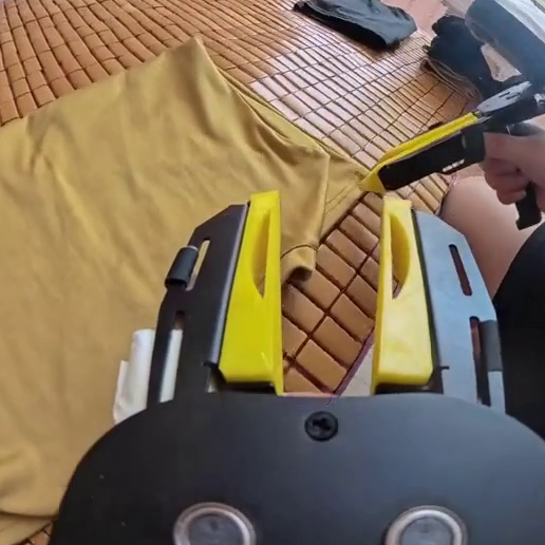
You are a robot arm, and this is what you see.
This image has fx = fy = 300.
I need to know if point (476,77) is closer than 30 centimetres to the camera.
=> Nope
Work out how far point (233,64) is from point (433,326).
=> 38.2 centimetres
distance point (476,77) and point (288,313)
=> 60.2 centimetres
the depth at point (81,147)?
=> 22.3 centimetres
